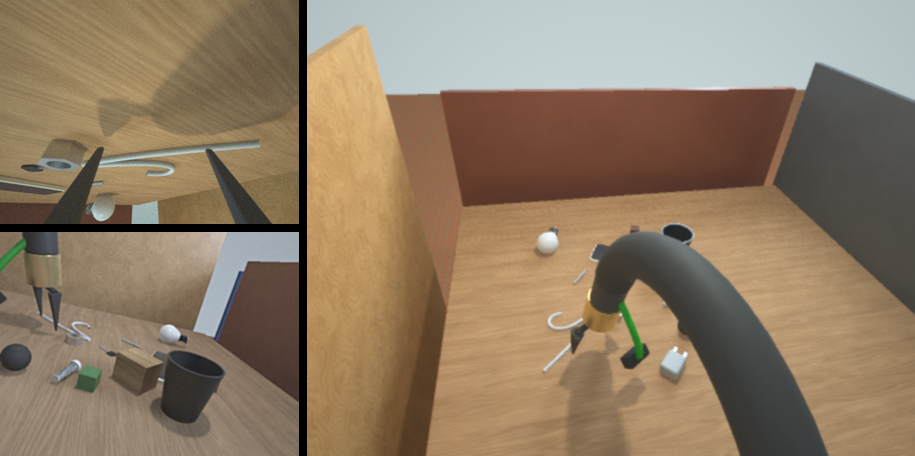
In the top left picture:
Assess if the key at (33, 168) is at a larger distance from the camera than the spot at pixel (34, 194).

no

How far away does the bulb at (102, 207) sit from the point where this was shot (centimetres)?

28.9

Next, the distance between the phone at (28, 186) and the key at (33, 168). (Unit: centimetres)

9.3

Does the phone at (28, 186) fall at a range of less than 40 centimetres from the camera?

yes

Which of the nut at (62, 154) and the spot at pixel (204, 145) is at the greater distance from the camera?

spot at pixel (204, 145)

